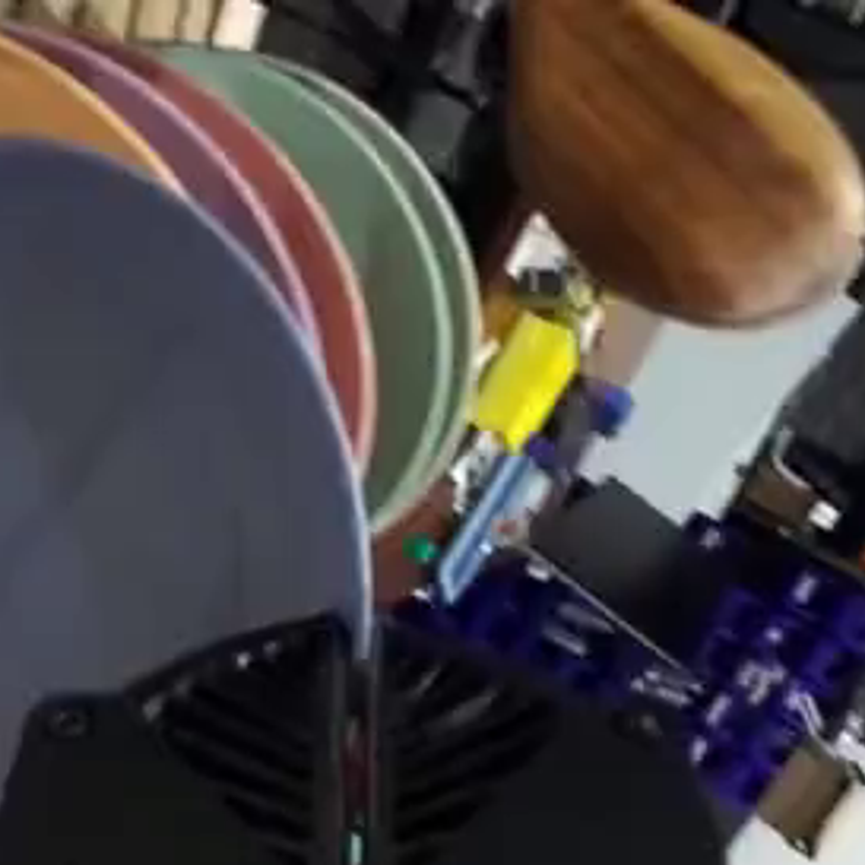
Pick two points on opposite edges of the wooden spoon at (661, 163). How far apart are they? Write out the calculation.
Actual span: about 6.9 cm
Endpoints: (514, 163), (860, 163)
Apparent span = 860 - 514 = 346 px
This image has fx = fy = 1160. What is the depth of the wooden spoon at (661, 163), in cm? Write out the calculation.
Distance from the camera = focal length * actual span / apparent span = 1160 * 6.9 / 346 = 23.1 cm
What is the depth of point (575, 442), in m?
2.799
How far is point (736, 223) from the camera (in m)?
0.219
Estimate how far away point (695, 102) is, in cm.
22.9
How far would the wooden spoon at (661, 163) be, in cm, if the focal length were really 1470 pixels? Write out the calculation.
Distance from the camera = focal length * actual span / apparent span = 1470 * 6.9 / 346 = 29.3 cm
